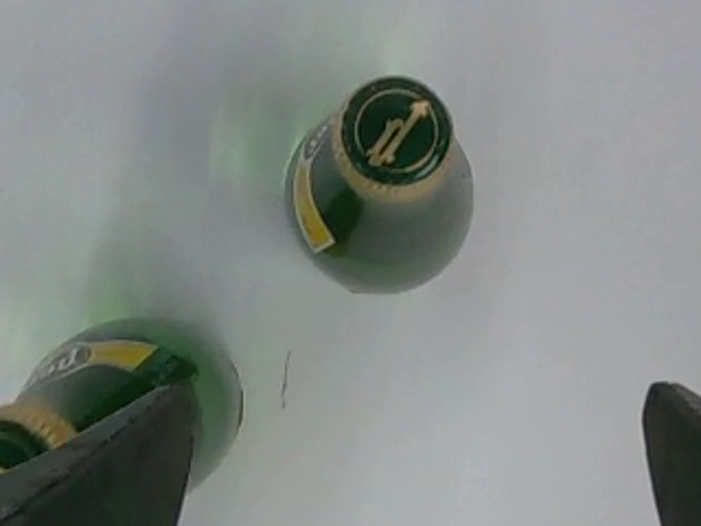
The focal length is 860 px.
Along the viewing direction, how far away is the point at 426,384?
373 mm

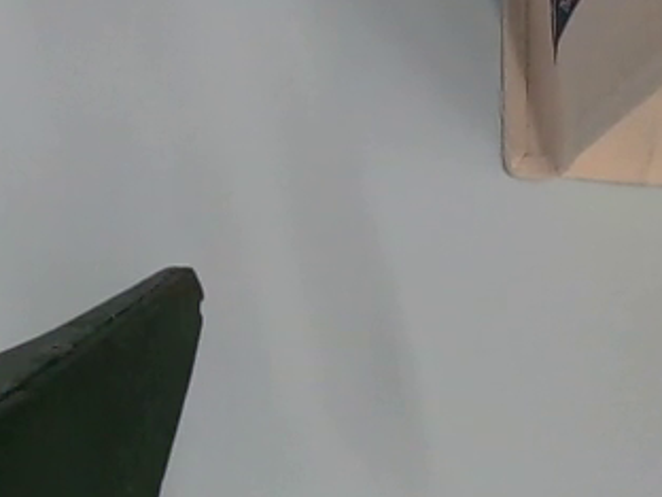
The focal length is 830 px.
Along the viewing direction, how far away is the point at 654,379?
389 mm

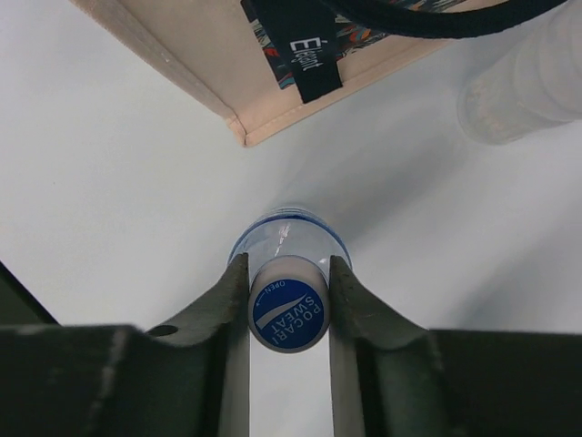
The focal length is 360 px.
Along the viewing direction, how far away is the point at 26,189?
345 mm

